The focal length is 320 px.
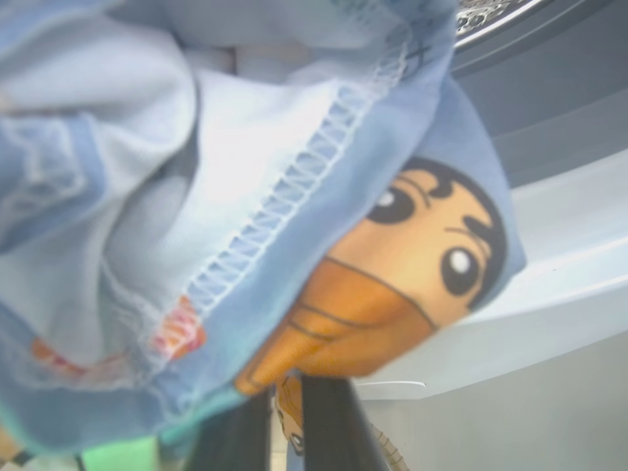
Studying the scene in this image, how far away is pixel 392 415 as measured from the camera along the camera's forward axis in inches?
16.50

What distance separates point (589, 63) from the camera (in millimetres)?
110

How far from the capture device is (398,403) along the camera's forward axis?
0.43 metres

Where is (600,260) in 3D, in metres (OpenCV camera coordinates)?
(0.147, 0.013, 0.166)

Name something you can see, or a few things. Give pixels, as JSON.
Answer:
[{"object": "garment", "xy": [203, 229]}]

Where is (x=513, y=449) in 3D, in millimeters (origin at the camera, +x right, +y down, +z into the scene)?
(285, 305, 441)

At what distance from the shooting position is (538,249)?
0.17m

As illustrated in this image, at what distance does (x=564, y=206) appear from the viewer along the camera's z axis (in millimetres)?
153

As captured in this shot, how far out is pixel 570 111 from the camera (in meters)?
0.11

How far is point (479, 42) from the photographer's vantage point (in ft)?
0.49

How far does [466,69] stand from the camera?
0.15m

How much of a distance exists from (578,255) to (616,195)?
0.116 ft
